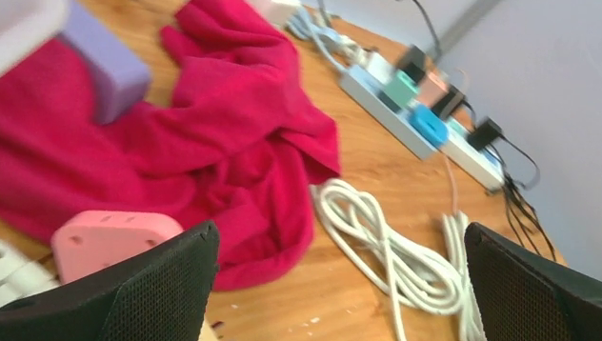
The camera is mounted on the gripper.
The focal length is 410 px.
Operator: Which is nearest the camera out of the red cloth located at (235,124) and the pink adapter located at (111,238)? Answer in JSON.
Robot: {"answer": "pink adapter"}
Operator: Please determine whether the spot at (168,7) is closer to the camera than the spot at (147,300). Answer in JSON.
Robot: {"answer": false}
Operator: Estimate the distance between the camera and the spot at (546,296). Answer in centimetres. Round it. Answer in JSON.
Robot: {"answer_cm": 8}
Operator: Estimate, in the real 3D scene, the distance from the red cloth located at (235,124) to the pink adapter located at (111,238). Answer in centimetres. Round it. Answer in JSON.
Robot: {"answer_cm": 12}
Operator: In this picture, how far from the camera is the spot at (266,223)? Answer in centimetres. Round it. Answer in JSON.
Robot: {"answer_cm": 33}
